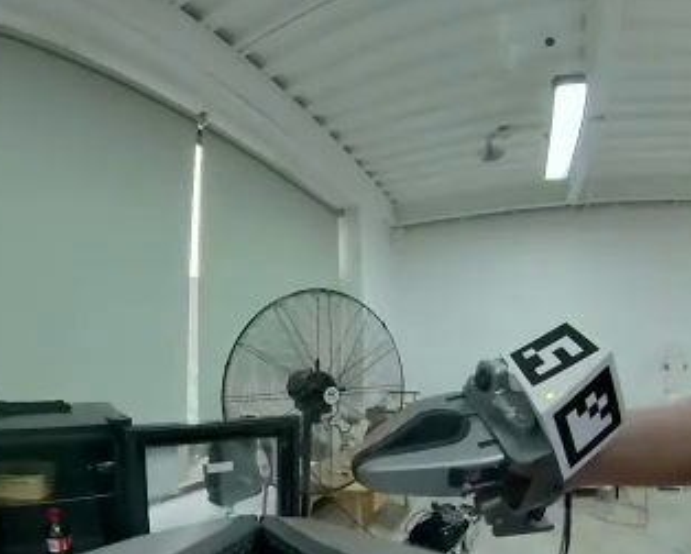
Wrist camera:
In this picture, how far from the camera is pixel [240, 431]? (Unit: m) Tell me briefly.
=> Depth: 0.617 meters.
Give a pixel on a red bottle, and its distance along the optical axis in m.
=> [53, 533], 0.393 meters
